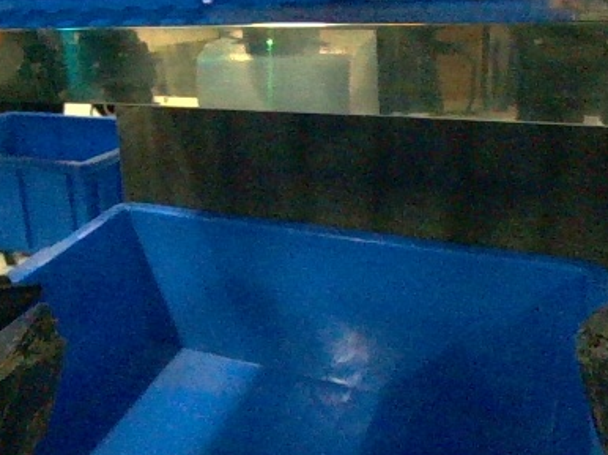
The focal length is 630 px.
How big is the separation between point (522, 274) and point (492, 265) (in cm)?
2.4

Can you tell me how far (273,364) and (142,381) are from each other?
13.6 centimetres

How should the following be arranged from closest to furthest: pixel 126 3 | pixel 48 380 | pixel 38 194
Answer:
pixel 48 380, pixel 126 3, pixel 38 194

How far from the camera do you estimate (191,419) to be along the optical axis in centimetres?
60.6

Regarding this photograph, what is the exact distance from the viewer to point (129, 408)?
62.0 cm

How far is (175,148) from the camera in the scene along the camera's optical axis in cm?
62.9

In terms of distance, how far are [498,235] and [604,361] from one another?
463mm

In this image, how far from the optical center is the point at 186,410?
619 mm

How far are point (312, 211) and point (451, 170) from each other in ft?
0.443

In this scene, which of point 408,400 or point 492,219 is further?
point 408,400

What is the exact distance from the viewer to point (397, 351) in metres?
0.604

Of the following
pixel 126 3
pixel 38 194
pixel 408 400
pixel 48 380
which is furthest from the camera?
pixel 38 194

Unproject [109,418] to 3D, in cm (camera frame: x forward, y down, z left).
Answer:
(61.0, 18.4, 18.8)

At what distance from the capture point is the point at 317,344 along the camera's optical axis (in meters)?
0.636

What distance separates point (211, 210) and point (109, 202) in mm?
387

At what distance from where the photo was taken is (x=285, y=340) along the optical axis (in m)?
0.649

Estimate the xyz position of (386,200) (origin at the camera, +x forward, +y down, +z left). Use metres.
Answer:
(0.567, -0.025, -0.073)

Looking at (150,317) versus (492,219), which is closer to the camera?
(492,219)

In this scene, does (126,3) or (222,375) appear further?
(222,375)

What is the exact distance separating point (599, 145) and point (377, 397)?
303 mm

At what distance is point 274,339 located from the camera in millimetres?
654

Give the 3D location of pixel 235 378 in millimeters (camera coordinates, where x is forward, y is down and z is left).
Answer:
(655, 154, 71)

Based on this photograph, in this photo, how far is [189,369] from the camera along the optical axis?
0.670m
